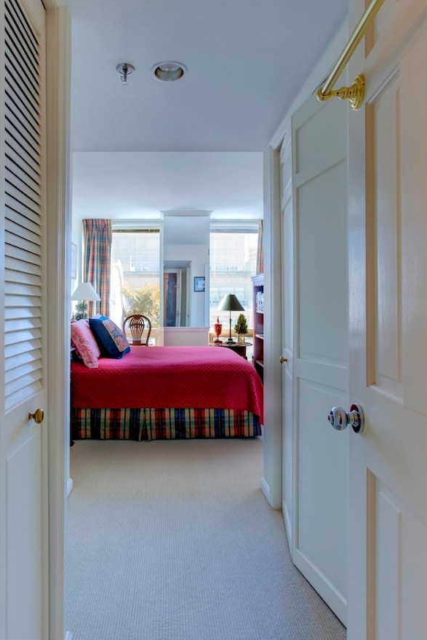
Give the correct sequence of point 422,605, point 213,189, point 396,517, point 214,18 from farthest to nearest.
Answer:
1. point 213,189
2. point 214,18
3. point 396,517
4. point 422,605

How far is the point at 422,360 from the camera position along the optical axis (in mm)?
623

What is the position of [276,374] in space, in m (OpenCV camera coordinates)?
(0.39, 0.34, 2.27)

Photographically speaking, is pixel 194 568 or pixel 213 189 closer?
pixel 194 568

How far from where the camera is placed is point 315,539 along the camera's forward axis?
1547mm

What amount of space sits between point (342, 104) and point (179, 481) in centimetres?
238

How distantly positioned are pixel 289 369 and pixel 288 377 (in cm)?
9

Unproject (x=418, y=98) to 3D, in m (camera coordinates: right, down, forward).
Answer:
(0.35, -0.38, 0.64)

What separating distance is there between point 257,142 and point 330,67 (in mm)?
857

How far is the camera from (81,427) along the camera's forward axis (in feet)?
10.8

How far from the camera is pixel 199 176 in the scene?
4320 mm

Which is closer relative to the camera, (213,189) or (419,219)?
(419,219)

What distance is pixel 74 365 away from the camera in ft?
11.0

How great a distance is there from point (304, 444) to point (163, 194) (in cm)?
416

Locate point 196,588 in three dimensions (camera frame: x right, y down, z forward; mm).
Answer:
(-75, 1163, 1565)

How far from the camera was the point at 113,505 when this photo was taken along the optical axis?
2.23 metres

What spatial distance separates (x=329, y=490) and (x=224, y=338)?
478 cm

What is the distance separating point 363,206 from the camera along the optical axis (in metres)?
0.86

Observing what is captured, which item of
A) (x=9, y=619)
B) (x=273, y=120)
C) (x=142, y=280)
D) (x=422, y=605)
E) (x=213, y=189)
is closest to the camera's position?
(x=422, y=605)

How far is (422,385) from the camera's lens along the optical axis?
0.62 metres

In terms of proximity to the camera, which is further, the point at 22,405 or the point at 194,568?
the point at 194,568

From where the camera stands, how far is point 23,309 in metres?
1.01

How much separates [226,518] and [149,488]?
0.61m
